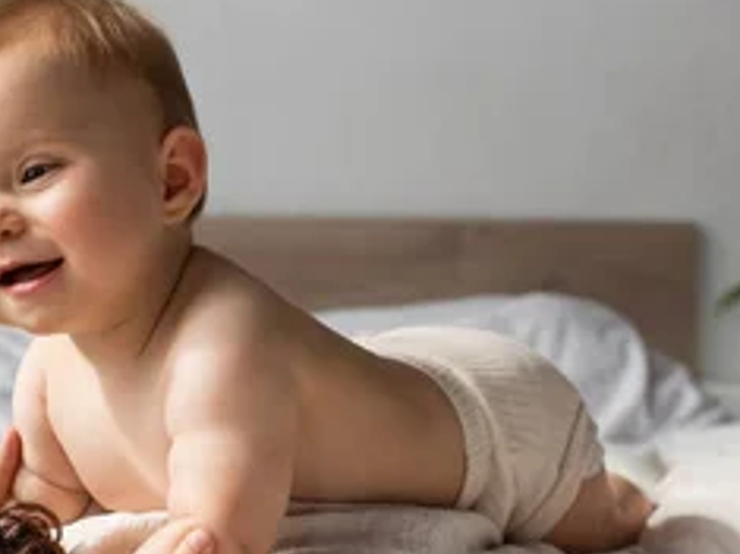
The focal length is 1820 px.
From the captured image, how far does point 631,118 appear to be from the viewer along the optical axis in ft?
10.9

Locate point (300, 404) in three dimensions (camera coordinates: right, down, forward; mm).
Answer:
(-41, 75, 1059)

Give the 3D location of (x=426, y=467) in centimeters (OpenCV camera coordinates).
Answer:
(3, 12, 112)

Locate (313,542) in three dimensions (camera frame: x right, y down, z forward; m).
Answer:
(-0.03, 0.16, 1.05)

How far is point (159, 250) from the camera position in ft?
3.46

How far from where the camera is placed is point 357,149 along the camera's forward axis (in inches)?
120

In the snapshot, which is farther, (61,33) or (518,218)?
(518,218)

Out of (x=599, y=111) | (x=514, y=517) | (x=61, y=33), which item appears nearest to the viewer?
(x=61, y=33)

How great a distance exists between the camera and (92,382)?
111 cm

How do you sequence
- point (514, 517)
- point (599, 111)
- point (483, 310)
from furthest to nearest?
point (599, 111) > point (483, 310) > point (514, 517)

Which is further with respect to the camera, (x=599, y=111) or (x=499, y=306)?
(x=599, y=111)

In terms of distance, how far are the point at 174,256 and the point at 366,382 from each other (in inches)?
5.4

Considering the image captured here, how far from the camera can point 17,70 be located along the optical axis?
0.99 meters

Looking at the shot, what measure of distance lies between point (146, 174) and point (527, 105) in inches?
88.0

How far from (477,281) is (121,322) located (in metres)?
2.01

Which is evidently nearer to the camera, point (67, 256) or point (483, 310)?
point (67, 256)

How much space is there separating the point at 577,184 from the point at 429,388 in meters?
2.16

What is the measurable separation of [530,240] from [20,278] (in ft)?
7.11

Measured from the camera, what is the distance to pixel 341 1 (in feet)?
9.98

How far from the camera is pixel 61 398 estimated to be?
3.76ft

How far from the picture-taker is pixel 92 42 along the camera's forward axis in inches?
39.8

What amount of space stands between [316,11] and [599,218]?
0.65 m

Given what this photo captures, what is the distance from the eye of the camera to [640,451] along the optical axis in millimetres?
2030
